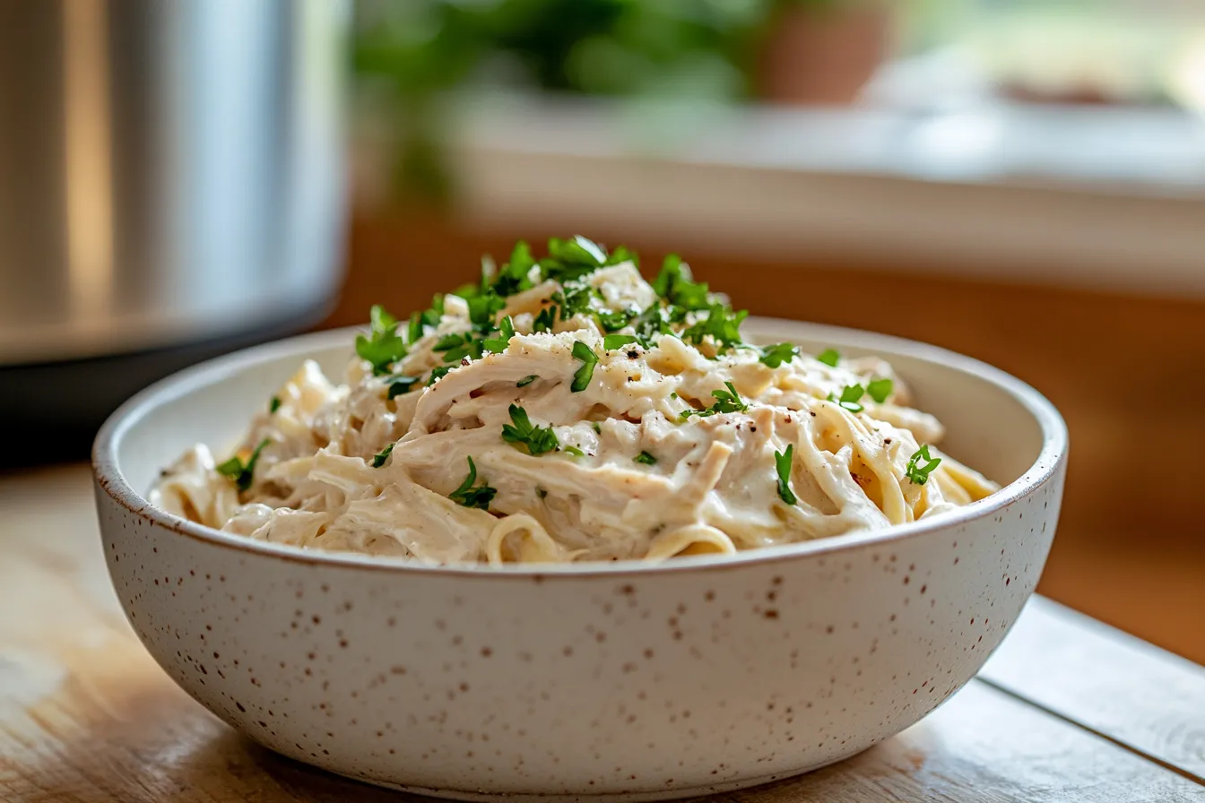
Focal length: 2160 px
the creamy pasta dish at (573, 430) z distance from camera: 38.1 centimetres
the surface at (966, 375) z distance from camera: 45.6 centimetres
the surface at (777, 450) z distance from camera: 38.0 centimetres
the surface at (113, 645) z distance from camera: 44.6 centimetres
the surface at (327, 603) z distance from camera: 34.3 centimetres
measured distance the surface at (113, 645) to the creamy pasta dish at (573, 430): 12.4 centimetres
